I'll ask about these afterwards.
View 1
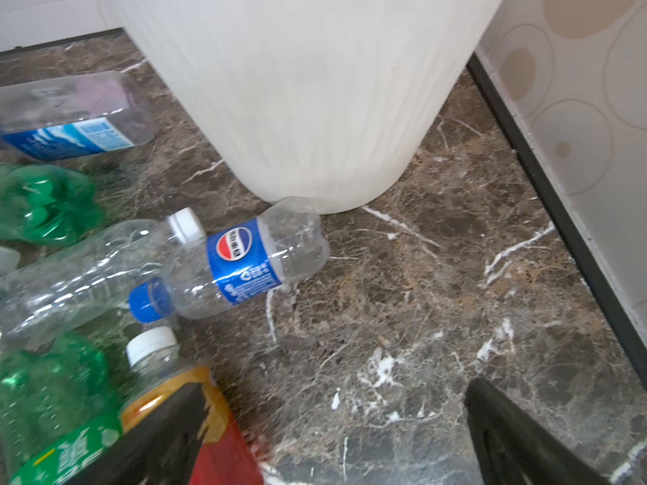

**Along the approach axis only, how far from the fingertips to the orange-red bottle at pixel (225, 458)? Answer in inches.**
Looks like 1.4 inches.

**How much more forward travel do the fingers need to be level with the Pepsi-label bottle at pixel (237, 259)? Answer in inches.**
The Pepsi-label bottle at pixel (237, 259) is 4.3 inches ahead.

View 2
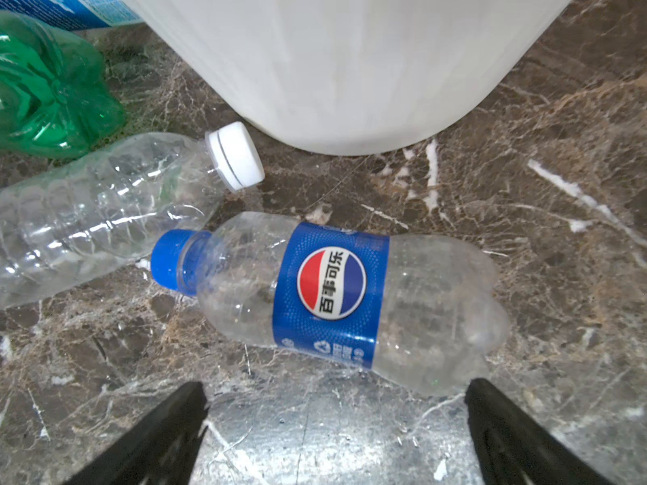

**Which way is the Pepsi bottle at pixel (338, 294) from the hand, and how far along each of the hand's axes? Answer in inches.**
I'd say 0.1 inches right, 1.0 inches up and 0.8 inches forward.

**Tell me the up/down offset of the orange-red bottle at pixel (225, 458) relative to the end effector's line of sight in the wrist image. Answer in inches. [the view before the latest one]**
It's 4.3 inches down.

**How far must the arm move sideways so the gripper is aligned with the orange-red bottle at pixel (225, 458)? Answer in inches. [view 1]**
Looks like 2.7 inches left.

